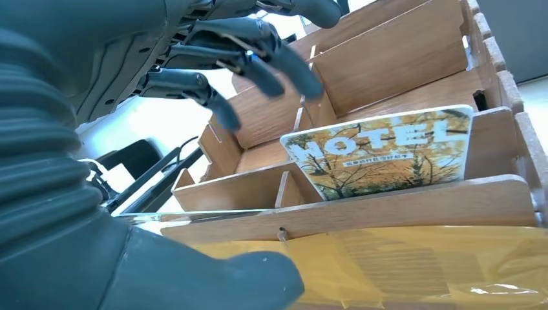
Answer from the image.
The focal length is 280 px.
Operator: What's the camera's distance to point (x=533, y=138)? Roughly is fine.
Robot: 0.09 meters
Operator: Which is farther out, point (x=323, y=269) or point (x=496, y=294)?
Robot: Point (x=323, y=269)
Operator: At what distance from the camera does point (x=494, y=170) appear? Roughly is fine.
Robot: 0.12 meters
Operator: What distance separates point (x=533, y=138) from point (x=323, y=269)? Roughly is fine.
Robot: 0.10 meters
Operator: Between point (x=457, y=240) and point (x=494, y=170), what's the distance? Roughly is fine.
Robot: 0.04 meters
